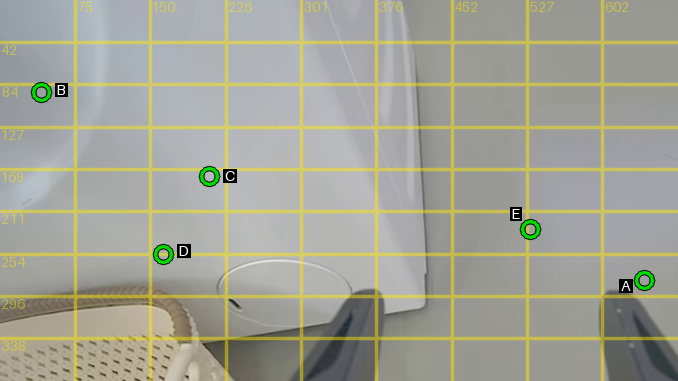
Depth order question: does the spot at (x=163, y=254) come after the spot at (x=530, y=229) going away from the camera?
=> no
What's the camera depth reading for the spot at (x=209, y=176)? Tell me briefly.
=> Roughly 37.7 cm from the viewpoint.
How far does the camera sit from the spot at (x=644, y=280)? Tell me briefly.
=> Somewhere near 44.2 cm.
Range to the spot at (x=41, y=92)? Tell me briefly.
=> 35.8 cm or so.
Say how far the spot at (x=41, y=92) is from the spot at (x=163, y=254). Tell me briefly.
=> Roughly 14.1 cm in a straight line.
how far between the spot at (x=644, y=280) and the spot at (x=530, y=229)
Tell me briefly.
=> My estimate is 12.2 cm.
